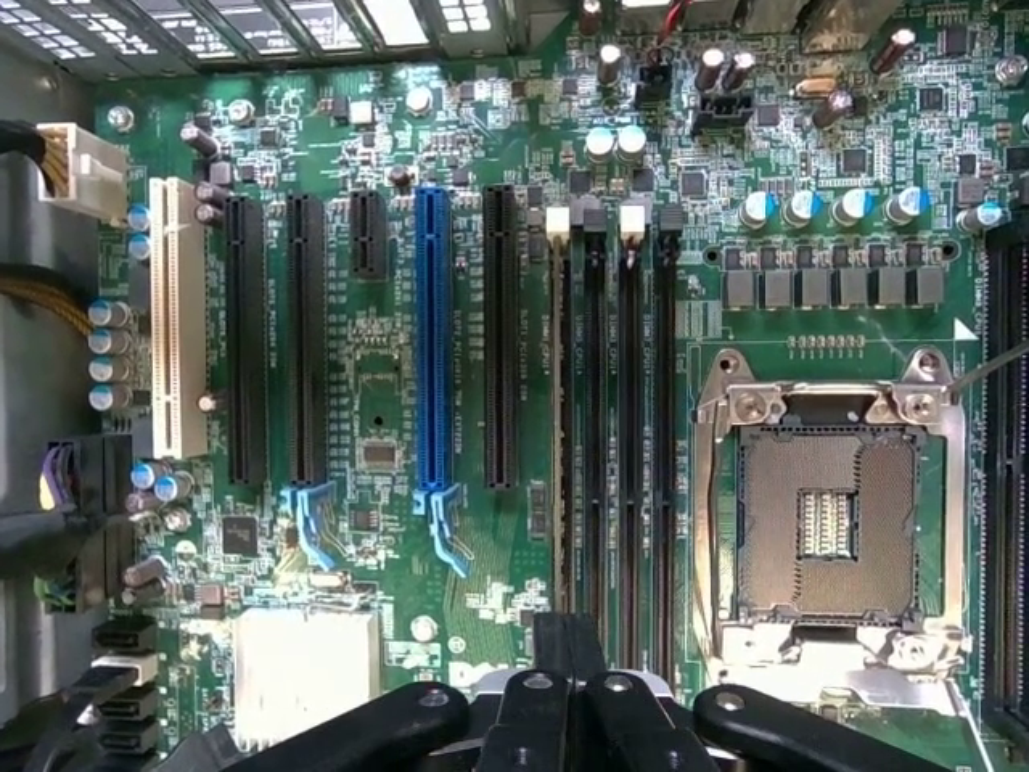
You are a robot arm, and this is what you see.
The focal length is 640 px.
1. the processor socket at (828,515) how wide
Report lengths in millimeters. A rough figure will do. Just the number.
78
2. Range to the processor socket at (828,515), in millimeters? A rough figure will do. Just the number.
185
